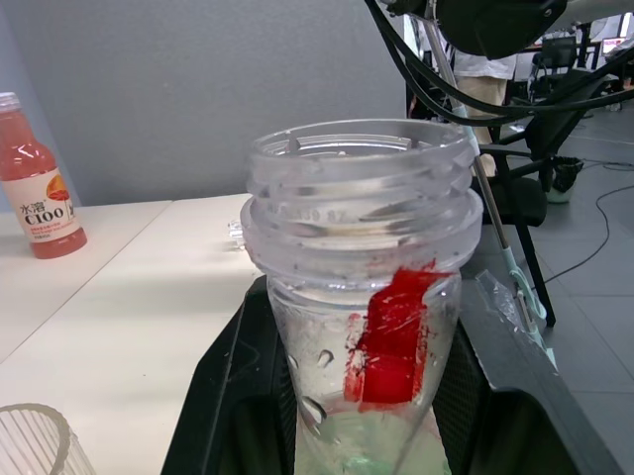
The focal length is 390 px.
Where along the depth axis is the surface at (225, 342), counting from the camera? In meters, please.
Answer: 0.067
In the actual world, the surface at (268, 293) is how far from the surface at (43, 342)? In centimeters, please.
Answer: 37.4
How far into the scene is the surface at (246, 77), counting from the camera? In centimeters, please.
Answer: 63.6
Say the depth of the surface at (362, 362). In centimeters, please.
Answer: 6.3
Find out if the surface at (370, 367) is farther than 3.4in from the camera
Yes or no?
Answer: no
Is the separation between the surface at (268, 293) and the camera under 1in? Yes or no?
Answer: no
